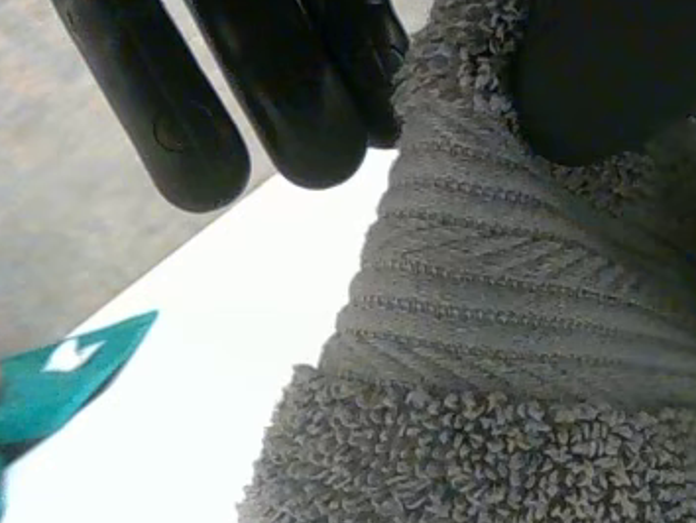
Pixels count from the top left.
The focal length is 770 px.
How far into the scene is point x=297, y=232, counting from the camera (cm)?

Roughly 58.1 cm.

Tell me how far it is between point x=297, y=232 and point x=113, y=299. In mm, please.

Roughly 224 mm.

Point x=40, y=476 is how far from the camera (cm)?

Roughly 50.6 cm.

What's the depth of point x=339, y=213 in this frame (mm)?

Roughly 562 mm.

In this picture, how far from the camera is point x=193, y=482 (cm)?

Roughly 40.1 cm.

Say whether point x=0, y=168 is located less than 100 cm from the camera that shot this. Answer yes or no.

Yes.

